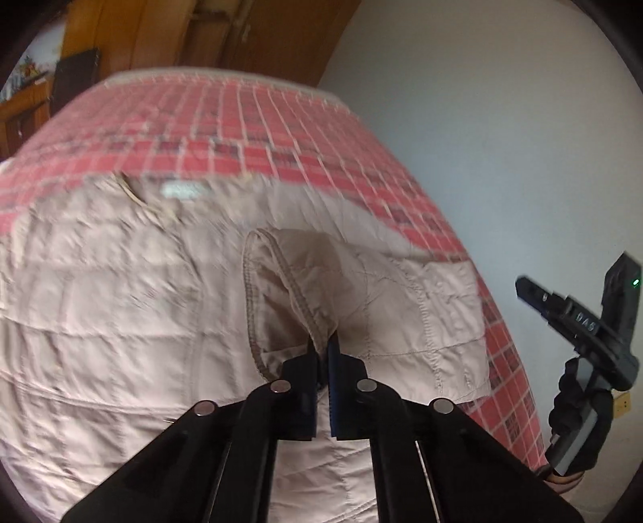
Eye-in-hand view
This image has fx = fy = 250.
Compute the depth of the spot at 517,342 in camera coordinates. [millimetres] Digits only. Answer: 726
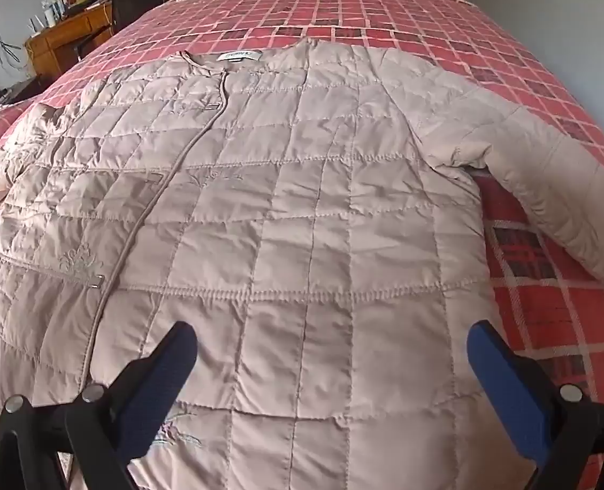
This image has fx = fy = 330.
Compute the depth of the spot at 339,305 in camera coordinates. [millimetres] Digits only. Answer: 172
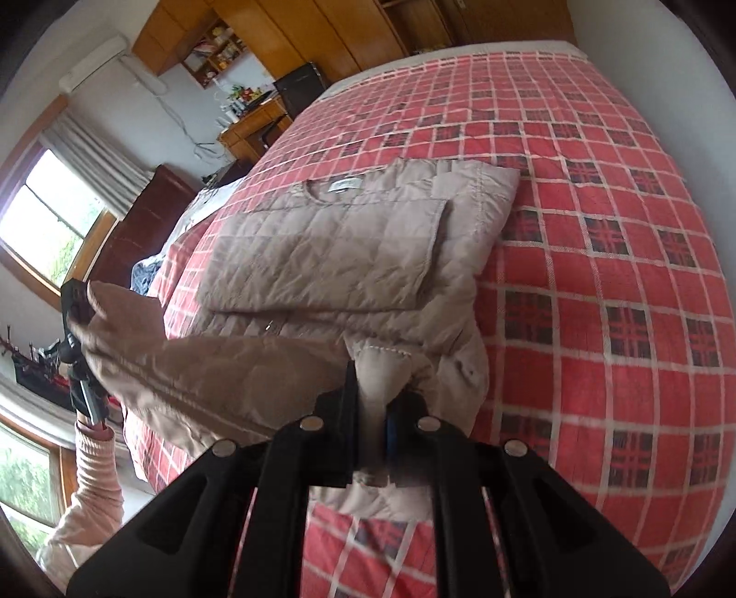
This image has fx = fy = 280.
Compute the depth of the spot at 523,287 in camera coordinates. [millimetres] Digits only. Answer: 221
